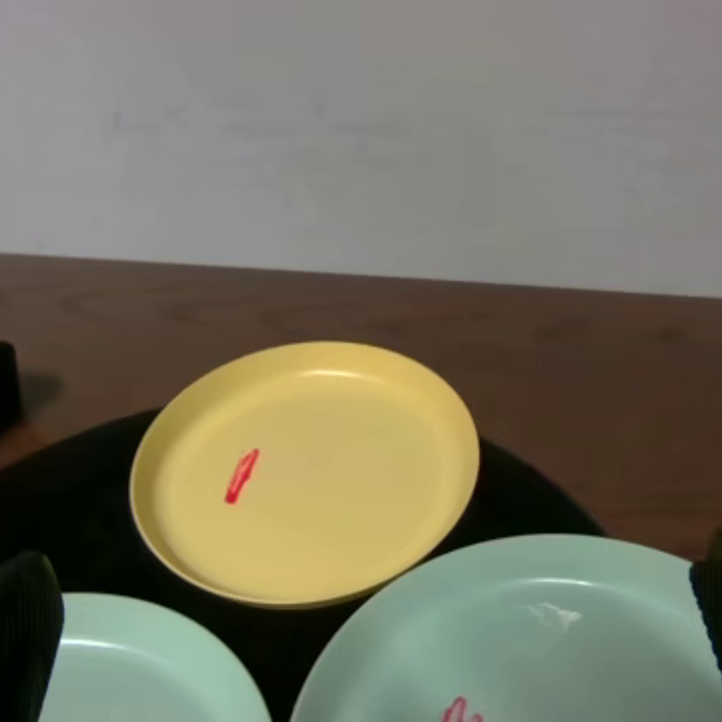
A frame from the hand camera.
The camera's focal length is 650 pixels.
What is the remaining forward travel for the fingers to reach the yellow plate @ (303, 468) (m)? 0.231 metres
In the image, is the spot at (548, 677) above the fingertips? no
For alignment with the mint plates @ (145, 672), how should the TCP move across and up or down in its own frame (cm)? 8.9 centimetres to the left, 15.5 centimetres down
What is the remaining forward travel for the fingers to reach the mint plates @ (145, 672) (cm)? 11.4 centimetres
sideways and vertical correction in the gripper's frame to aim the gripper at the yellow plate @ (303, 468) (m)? 0.033 metres to the left, 0.134 metres down
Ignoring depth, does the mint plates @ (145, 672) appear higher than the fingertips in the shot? no
